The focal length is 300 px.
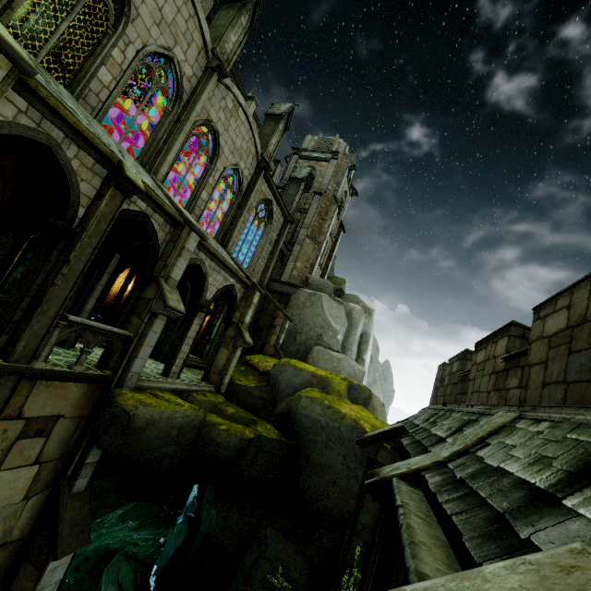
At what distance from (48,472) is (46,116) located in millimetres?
8837

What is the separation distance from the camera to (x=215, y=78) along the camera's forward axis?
43.1 ft

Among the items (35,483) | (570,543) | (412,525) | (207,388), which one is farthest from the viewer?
(207,388)

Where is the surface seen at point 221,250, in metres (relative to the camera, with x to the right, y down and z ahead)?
(-3.66, -2.21, 14.56)

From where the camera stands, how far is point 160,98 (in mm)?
13180

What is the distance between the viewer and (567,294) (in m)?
4.50

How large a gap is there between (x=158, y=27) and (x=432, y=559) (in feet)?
51.5

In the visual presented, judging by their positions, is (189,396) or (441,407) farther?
(189,396)

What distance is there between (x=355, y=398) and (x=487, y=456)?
39.8 feet

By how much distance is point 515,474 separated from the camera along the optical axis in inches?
115

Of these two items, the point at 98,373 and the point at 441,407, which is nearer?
the point at 98,373

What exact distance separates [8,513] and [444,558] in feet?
33.5

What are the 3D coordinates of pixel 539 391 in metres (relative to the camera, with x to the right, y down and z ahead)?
(3.73, 1.46, 4.51)

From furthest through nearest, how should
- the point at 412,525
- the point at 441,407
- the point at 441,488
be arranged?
the point at 441,407 > the point at 441,488 > the point at 412,525

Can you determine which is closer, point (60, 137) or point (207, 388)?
point (60, 137)

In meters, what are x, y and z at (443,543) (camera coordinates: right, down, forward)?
(1.33, 2.22, 2.65)

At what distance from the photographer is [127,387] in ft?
29.7

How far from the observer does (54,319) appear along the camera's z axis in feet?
23.2

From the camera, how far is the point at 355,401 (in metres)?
15.4

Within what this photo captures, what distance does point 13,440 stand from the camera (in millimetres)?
6980

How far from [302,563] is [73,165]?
1318 centimetres

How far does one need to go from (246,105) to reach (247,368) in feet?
48.3

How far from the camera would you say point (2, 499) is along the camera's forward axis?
7.09 meters
